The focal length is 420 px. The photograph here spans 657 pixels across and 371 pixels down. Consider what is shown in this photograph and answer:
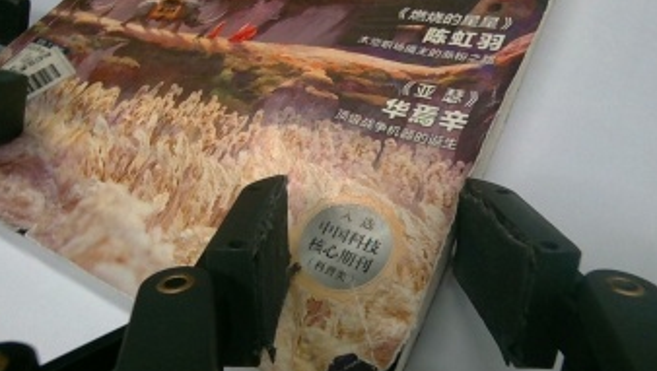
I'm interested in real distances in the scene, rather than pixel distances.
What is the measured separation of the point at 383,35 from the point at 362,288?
3.31 inches

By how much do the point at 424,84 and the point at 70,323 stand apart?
0.115 meters

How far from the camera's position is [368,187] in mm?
100

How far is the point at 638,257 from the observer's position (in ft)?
0.339

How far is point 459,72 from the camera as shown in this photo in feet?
0.379

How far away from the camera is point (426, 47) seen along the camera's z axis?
127mm

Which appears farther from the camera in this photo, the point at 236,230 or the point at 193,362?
the point at 236,230

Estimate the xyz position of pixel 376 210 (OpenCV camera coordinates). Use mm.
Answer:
(11, 6, 96)

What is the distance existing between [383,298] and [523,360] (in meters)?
0.029

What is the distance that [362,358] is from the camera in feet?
0.267

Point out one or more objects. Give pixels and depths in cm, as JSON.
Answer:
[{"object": "round silver seal", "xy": [346, 247], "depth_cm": 9.3}]

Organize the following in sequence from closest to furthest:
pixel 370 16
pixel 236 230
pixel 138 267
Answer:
1. pixel 236 230
2. pixel 138 267
3. pixel 370 16

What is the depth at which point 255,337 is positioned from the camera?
70 millimetres

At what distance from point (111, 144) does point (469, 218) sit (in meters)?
0.105

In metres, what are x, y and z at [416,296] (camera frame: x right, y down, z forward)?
(0.019, 0.023, 0.087)

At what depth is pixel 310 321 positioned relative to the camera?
8.7cm

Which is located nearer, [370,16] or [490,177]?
[490,177]

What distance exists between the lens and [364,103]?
117 millimetres
